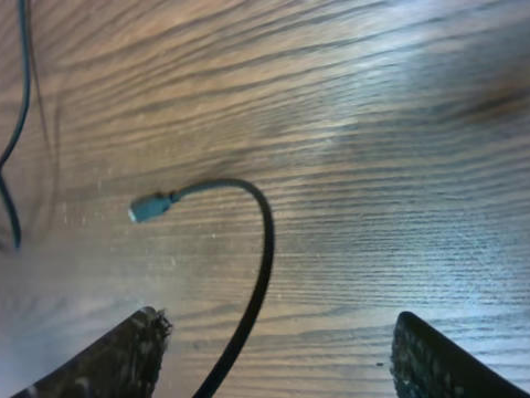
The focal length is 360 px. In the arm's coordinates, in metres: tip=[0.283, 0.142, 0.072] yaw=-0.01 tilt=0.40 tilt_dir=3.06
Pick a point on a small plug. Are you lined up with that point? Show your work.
Small plug: pixel (150, 206)
Spot straight below the gripper: (354, 209)
Error right in the picture ≈ -0.122 m
Error up in the picture ≈ -0.020 m
Picture right, in the arm's axes = (cos(yaw), sin(yaw)) = (cos(-0.01), sin(-0.01)) = (1.000, -0.010)
Picture up, in the arm's axes = (-sin(yaw), cos(yaw)) = (0.010, 1.000)
Move = error right * picture right + error up * picture up = -0.122 * (1.000, -0.010) + (-0.020) * (0.010, 1.000) = (-0.122, -0.019) m
Target = tip + move = (0.283, 0.142) + (-0.122, -0.019) = (0.161, 0.123) m
Distance to move = sqrt((-0.122)^2 + (-0.019)^2) = 0.123 m
Lined up (within 0.02 m)? 0.123 >= 0.02, so no
